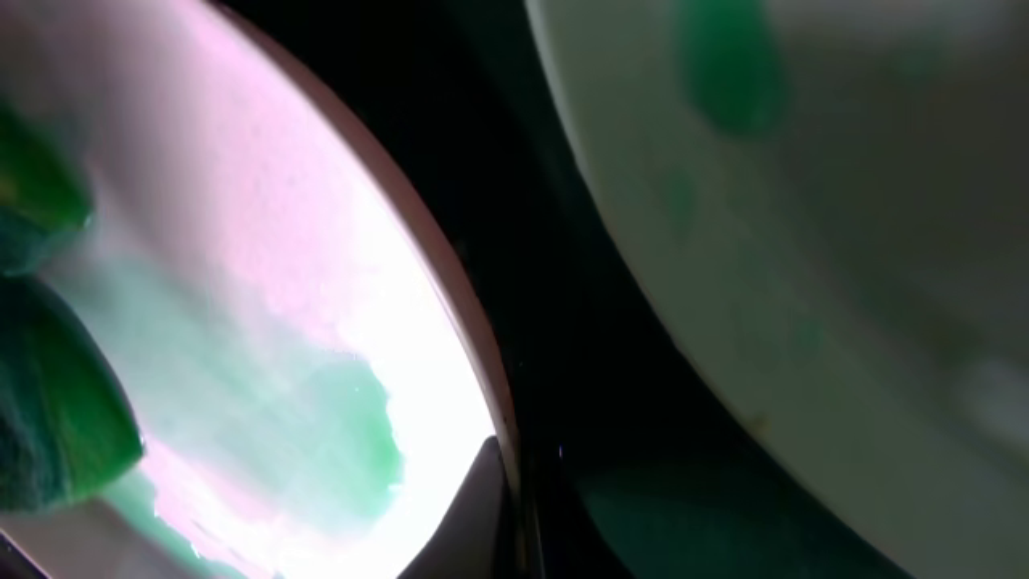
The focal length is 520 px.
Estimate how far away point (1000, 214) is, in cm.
6.2
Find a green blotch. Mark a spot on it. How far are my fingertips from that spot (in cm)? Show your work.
Where the fingertips would meet: at (508, 479), depth ≈ 9.5 cm
Green blotch: at (732, 73), depth ≈ 6.6 cm
Forward = object depth − fingertip depth = 6.6 − 9.5 = -2.9 cm
Right of the fingertips ≈ 2.8 cm
Down from the fingertips ≈ -6.2 cm
Distance = √(forward² + right² + down²) = √((-2.9)² + 2.8² + (-6.2)²) = 7.4 cm
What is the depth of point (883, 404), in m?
0.075
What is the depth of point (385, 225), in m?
0.081
